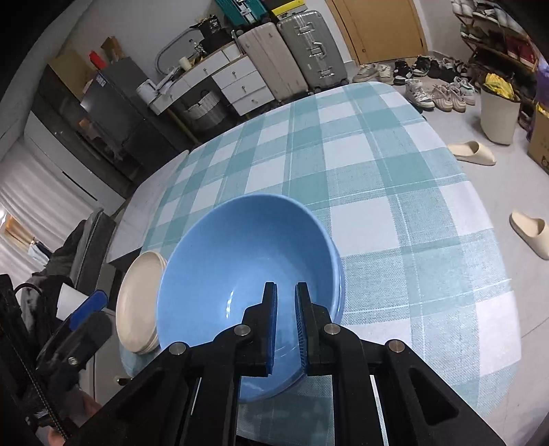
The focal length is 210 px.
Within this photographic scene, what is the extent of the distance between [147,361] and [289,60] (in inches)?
71.14

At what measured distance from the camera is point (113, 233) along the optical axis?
1.33 metres

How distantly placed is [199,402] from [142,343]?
1.171 ft

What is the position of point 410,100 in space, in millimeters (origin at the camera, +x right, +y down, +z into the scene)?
(783, -841, 913)

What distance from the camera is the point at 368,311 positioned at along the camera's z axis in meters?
0.18

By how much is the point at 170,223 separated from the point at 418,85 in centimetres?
139.6

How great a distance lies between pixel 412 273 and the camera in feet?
0.58

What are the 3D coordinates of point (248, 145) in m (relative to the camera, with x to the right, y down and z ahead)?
(-0.083, -0.213, 0.454)

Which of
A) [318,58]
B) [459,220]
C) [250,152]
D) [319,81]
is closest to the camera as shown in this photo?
[459,220]

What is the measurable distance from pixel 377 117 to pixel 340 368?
1.321 feet

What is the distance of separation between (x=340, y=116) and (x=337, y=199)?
22.2 cm

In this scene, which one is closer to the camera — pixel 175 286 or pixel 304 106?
pixel 175 286

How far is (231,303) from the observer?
21.0 cm

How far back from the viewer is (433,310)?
150 mm

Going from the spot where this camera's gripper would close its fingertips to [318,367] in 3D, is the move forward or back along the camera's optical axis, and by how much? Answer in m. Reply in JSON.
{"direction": "back", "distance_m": 0.063}

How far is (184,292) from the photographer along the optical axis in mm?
189

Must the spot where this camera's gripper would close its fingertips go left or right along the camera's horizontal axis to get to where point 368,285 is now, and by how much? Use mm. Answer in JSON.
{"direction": "right", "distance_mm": 84}

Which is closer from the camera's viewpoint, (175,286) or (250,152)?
(175,286)

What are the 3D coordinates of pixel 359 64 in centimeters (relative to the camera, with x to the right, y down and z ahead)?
(75.5, -171.5, 145.7)

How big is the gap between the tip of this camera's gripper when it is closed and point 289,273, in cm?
6.5

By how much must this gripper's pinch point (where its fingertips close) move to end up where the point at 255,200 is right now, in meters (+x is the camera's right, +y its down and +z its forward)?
(-0.026, -0.069, 0.053)

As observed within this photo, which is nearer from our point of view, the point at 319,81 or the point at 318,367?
the point at 318,367

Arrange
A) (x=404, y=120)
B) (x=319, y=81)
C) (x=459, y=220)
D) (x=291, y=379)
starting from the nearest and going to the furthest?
(x=291, y=379)
(x=459, y=220)
(x=404, y=120)
(x=319, y=81)

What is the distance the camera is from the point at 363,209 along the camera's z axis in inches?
9.48

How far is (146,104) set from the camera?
1.36 meters

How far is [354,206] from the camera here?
0.819 feet

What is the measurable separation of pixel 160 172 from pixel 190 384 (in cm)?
122.5
